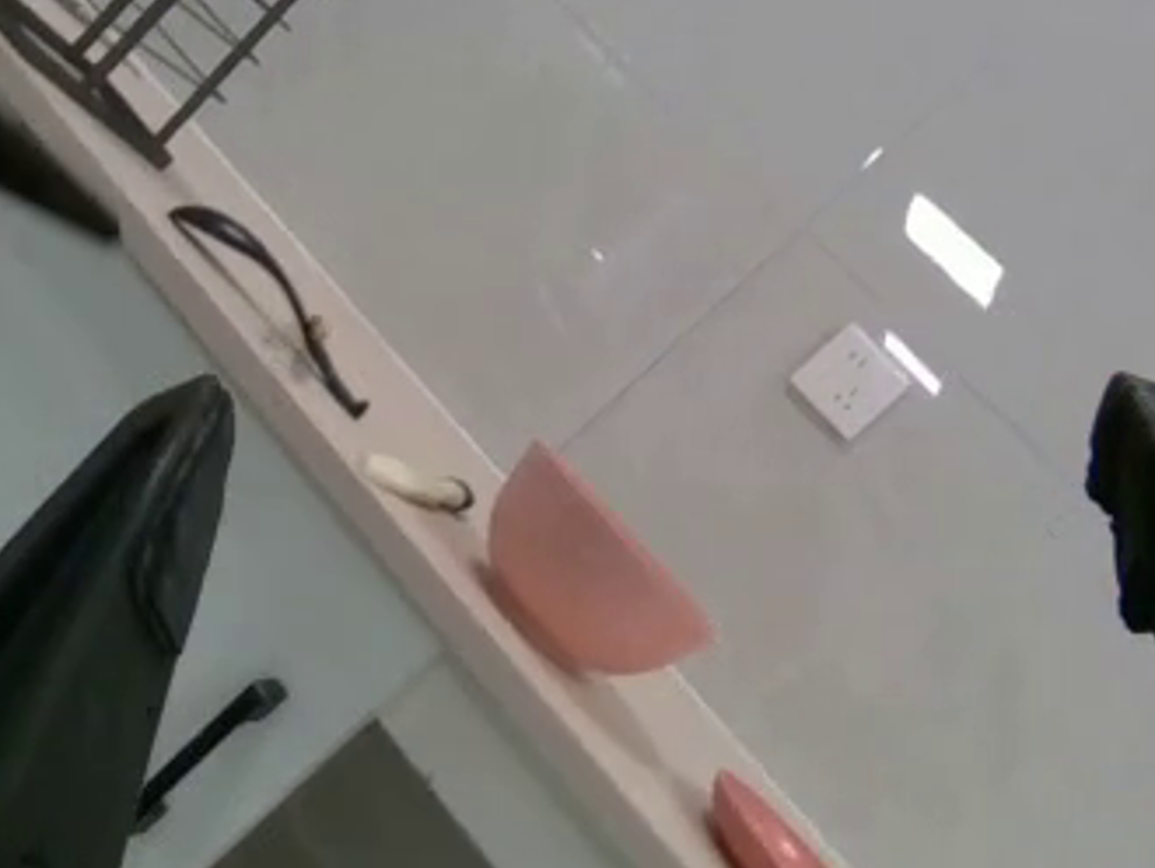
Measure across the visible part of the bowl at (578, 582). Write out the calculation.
Actual size ≈ 11.9 cm
Edge pixels: (498, 498), (657, 666)
Size in the image = √((657 − 498)² + (666 − 498)²) = 231 px
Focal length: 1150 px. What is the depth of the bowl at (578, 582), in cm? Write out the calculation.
Depth = focal length × actual size / size in the image = 1150 × 11.9 / 231 = 59.2 cm
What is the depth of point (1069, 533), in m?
1.050
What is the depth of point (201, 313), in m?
0.582
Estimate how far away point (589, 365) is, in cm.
117.3
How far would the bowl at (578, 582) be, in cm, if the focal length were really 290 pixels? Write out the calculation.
Depth = focal length × actual size / size in the image = 290 × 11.9 / 231 = 14.9 cm
